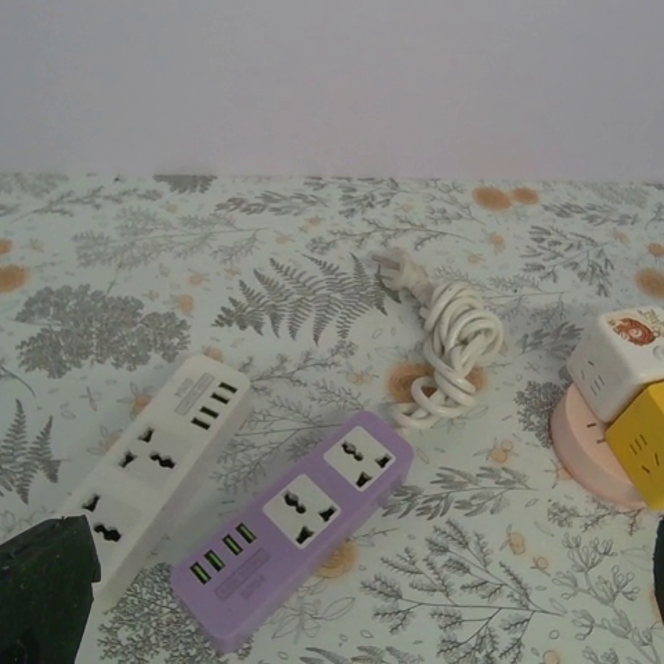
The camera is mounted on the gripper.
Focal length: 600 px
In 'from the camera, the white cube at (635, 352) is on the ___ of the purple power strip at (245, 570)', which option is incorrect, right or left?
left

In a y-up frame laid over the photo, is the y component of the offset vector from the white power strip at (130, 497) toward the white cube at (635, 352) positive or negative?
positive

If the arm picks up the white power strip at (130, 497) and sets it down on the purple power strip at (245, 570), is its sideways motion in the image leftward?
no

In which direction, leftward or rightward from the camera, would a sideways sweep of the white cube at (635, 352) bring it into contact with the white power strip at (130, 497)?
leftward

